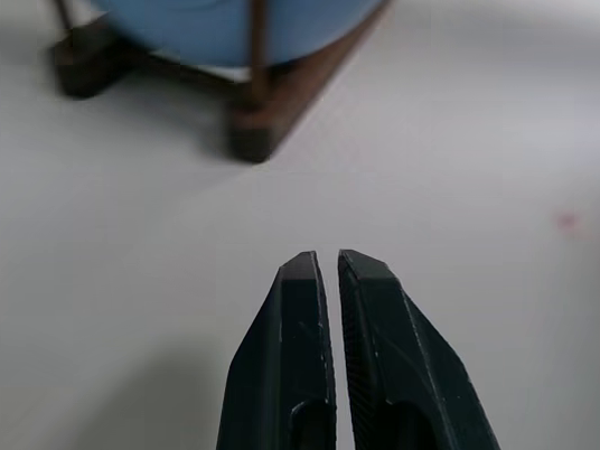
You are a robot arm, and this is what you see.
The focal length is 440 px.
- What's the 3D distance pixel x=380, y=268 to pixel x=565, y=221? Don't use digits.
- fourteen centimetres
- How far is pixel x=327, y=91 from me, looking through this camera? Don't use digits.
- twenty-two centimetres
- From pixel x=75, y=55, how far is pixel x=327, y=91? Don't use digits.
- twelve centimetres
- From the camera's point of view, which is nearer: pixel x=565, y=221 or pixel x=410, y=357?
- pixel x=410, y=357
